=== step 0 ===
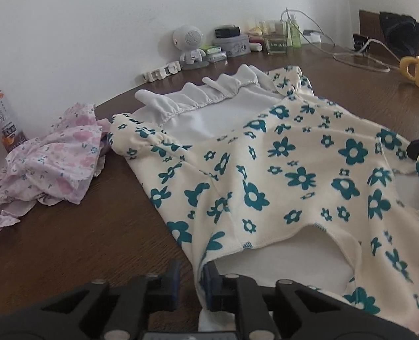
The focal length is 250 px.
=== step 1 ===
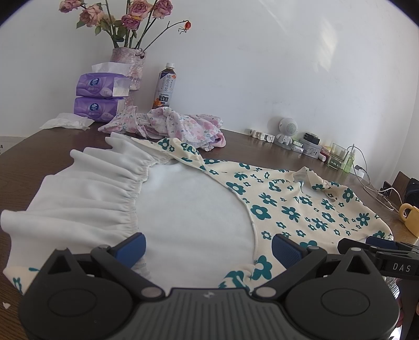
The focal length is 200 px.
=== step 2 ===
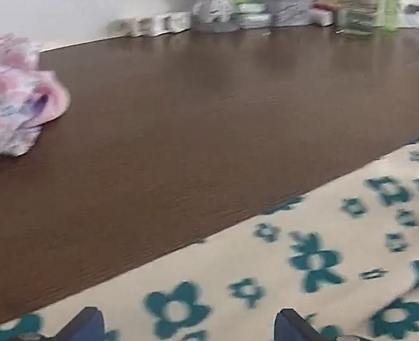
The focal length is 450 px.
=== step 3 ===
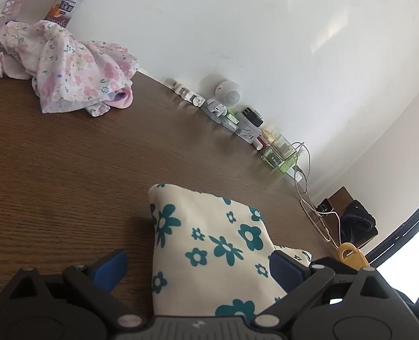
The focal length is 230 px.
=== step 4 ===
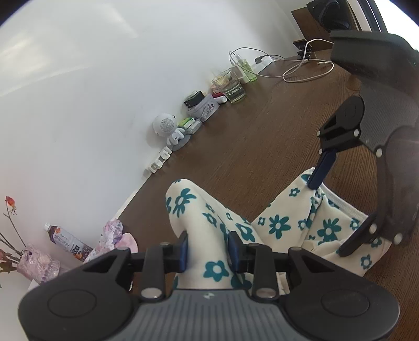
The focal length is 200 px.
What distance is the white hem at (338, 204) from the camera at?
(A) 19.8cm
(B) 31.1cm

A

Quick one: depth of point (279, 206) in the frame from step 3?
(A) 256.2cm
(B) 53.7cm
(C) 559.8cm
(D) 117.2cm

B

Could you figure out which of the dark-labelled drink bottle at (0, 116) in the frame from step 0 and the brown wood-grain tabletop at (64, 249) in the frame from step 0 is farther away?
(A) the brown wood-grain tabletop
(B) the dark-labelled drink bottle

B

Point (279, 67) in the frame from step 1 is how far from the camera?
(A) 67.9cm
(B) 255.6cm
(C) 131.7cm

A

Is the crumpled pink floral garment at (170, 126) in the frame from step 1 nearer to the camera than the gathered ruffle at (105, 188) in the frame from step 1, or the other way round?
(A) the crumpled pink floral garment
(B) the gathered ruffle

B

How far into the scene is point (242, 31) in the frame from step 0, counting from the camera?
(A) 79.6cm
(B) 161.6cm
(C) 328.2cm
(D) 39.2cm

A

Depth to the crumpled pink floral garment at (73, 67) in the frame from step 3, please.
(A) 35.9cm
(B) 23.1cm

B

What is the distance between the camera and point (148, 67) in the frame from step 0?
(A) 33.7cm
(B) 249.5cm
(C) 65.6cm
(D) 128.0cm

C

